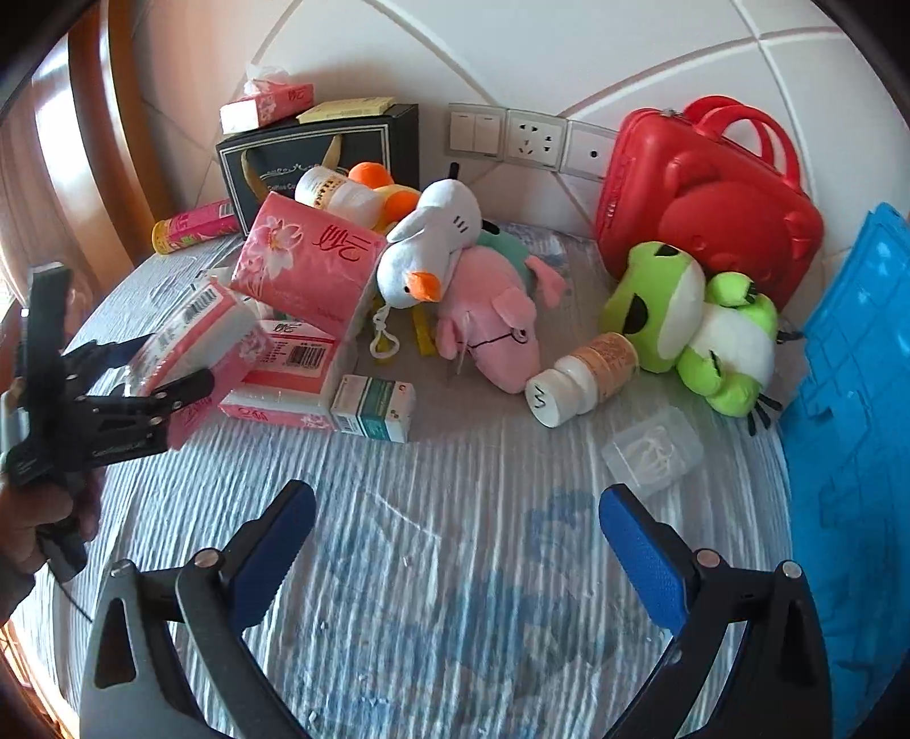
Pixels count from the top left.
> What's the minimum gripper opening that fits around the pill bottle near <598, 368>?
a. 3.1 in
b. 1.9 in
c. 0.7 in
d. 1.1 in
b. 1.9 in
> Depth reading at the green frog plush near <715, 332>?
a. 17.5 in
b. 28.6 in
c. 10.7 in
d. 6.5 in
c. 10.7 in
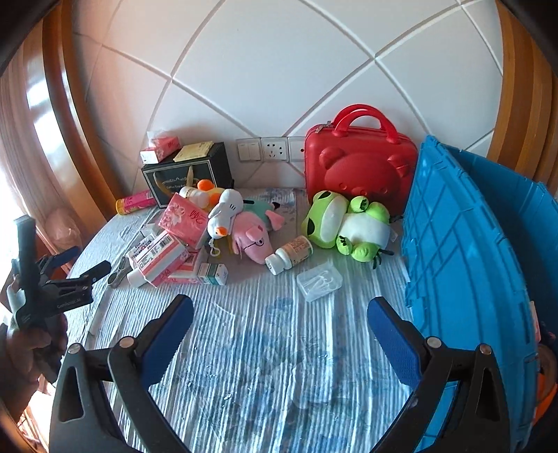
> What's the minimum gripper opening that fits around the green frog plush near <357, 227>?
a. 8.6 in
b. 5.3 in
b. 5.3 in
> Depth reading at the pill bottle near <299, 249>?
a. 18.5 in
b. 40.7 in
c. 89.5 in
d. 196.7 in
a. 18.5 in
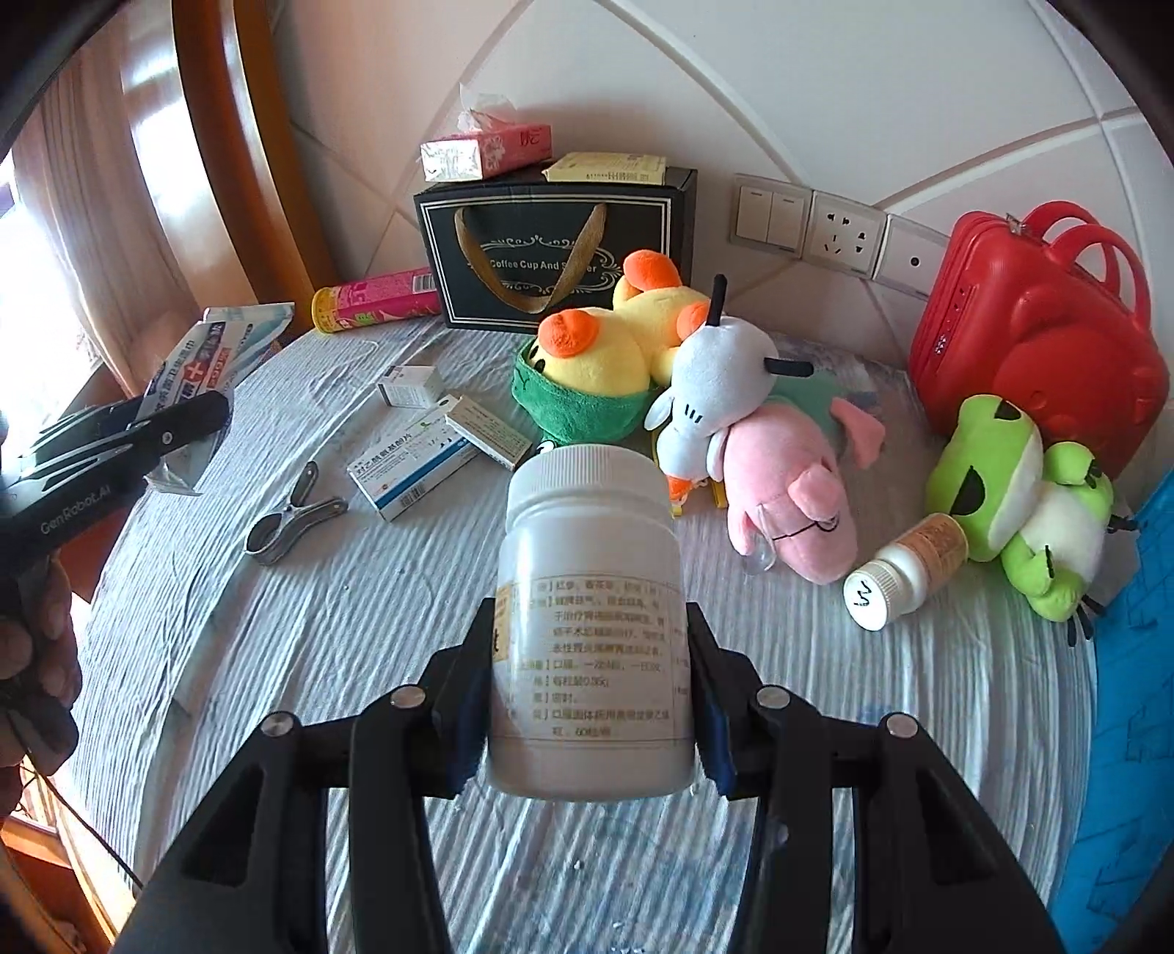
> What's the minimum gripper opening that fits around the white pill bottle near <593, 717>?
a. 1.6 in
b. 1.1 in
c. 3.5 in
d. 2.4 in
a. 1.6 in
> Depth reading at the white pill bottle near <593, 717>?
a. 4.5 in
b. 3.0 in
b. 3.0 in
